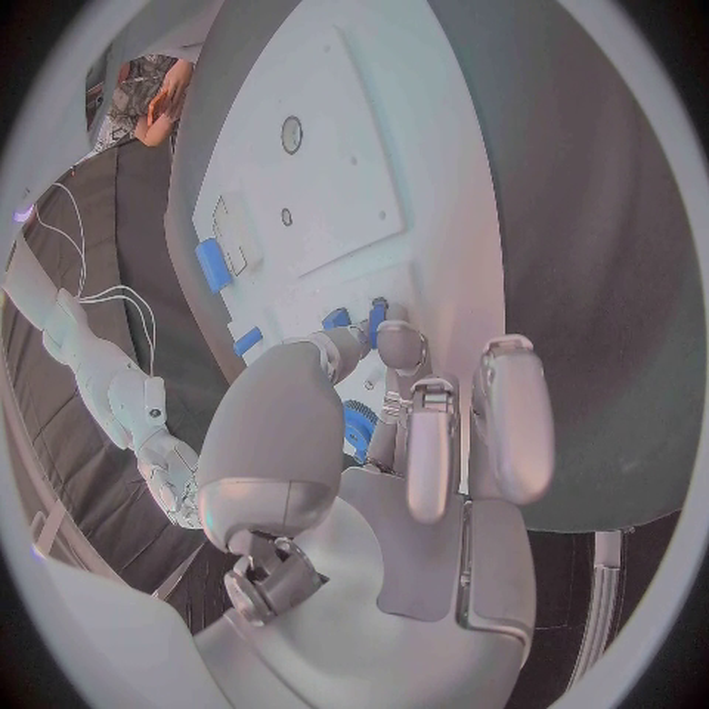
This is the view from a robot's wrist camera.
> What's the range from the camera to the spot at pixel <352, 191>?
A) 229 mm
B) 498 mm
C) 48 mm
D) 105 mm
D
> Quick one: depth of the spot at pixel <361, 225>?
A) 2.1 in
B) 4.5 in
B
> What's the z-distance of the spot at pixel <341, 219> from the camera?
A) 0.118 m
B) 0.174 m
A
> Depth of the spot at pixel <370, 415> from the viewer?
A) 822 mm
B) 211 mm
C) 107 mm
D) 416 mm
B
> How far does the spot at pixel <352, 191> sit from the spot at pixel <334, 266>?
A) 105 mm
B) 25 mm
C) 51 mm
C
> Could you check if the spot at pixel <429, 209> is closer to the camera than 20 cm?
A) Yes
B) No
A
